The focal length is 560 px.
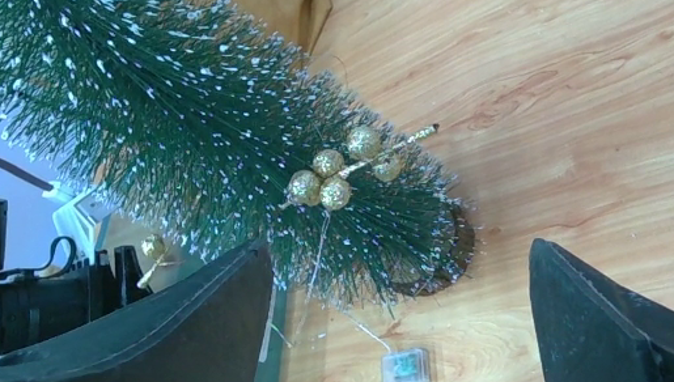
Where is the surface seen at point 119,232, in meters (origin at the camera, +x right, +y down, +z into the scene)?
(-0.173, 0.033, 0.472)

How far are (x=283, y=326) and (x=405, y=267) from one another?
0.681ft

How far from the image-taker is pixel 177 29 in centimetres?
19.2

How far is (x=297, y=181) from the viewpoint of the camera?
246 millimetres

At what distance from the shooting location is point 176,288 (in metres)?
0.12

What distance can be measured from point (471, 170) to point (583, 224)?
0.345ft

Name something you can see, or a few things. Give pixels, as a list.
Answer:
- thin wire (317, 264)

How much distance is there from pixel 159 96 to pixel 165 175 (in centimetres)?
3.6

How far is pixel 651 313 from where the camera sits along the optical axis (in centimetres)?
8.9

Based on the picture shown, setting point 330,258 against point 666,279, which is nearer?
point 330,258

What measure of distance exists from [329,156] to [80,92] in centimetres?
10.0

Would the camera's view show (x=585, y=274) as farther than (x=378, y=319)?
No

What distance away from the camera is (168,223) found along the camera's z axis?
9.44 inches

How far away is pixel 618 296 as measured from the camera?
0.323 ft

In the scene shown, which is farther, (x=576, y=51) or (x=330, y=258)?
(x=576, y=51)

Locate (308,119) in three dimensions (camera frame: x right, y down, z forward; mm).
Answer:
(-12, -31, 244)

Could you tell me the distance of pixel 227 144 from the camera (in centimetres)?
22.1

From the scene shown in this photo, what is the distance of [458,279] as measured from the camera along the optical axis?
1.338 ft
